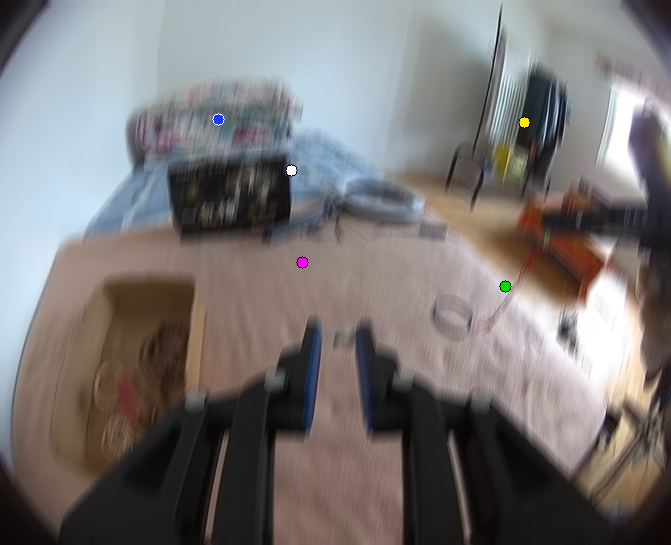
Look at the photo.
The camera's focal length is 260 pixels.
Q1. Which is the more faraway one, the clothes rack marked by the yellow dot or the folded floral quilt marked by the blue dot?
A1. The clothes rack

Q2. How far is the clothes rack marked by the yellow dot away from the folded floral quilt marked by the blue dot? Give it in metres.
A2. 2.289 meters

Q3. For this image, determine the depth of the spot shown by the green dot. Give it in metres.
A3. 0.464 meters

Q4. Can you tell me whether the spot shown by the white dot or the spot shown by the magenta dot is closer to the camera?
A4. The spot shown by the magenta dot

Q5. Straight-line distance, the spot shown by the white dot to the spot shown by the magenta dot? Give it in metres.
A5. 0.544 meters

